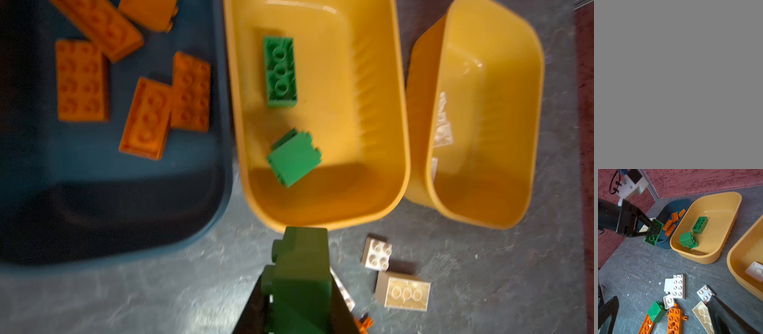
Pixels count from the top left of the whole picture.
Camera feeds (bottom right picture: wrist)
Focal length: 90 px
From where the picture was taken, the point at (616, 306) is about 8.1 cm away.
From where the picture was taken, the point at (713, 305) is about 9.7 cm away.
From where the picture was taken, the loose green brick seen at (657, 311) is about 25.3 cm away.
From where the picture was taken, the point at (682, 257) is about 35.5 cm away.
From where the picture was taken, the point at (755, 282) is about 24.4 cm away.
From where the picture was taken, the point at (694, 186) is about 55.3 cm away.
